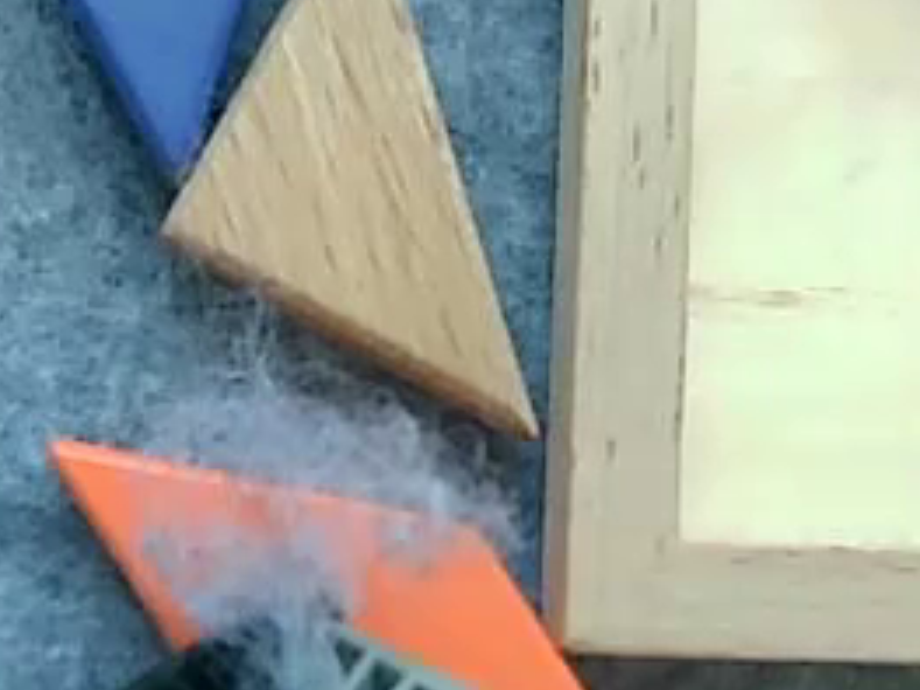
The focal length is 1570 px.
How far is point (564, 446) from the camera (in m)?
0.127
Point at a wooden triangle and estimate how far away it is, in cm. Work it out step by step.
Location: (365, 187)
Edges: (173, 244), (454, 156)
Size in pixels = √((454 - 173)² + (244 - 156)²) = 294 px
Physical size ≈ 2.3 cm
Depth = focal length · physical size / size in pixels = 1570 · 2.3 / 294 = 12.3 cm
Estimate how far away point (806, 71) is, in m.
0.138
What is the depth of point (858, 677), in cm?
13.8
